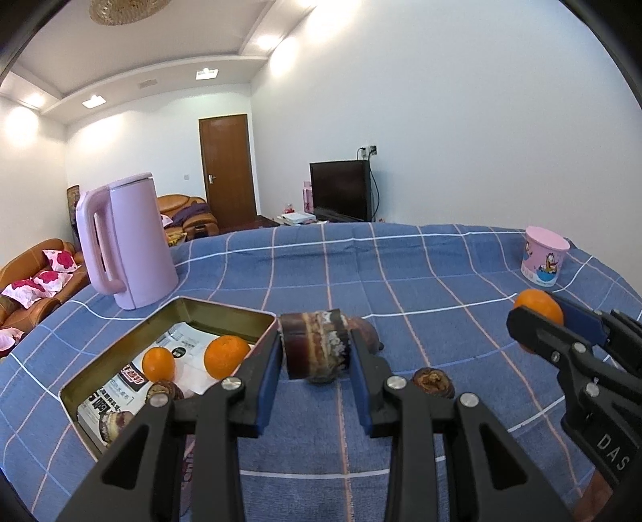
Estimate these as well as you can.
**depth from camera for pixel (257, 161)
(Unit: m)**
3.871m

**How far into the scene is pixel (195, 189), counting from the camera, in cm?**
360.7cm

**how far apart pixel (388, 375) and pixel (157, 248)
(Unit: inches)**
15.9in

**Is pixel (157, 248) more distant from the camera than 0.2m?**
Yes

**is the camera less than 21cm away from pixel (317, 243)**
No

